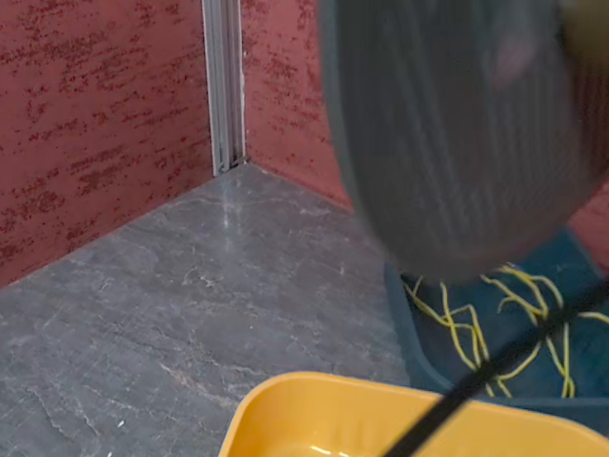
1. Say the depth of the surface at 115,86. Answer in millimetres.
Roughly 661mm.
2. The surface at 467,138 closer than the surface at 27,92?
Yes.
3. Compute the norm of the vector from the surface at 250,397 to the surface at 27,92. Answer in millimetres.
Roughly 413mm.
